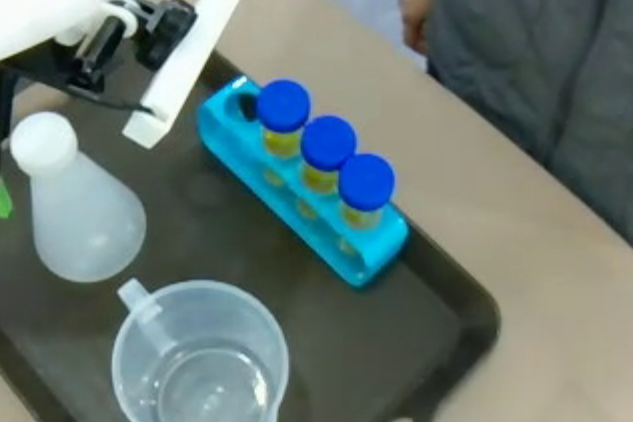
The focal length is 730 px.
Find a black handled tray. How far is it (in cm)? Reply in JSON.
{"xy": [381, 351], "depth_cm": 49.7}
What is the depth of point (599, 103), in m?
0.495
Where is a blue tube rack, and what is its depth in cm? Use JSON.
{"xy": [285, 195], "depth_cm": 51.9}
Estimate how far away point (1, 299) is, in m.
0.527
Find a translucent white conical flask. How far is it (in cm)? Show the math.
Position in the image: (83, 199)
Edges: (31, 207), (120, 184)
Apparent size = sqrt((120 - 31)^2 + (207 - 184)^2) = 92 px
Physical size: about 6.1 cm
Depth = focal length * physical size / apparent size = 730 * 6.1 / 92 = 48.4 cm
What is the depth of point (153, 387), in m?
0.452
